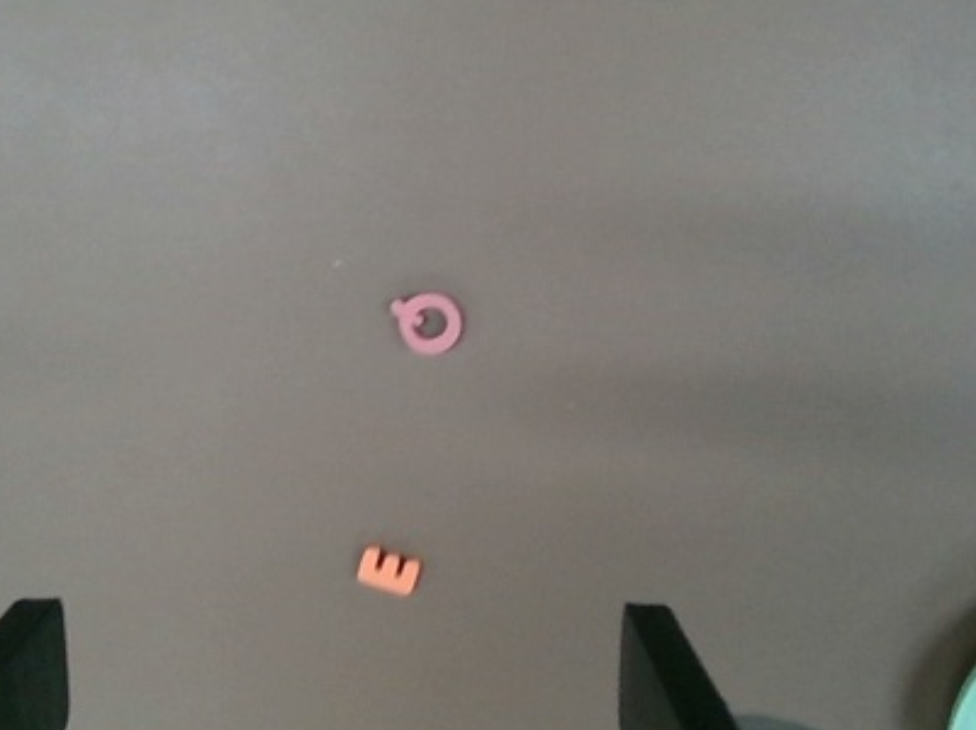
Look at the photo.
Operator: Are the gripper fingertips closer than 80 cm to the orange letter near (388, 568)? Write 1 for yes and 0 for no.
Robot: 1
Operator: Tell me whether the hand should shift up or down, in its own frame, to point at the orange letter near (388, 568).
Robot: down
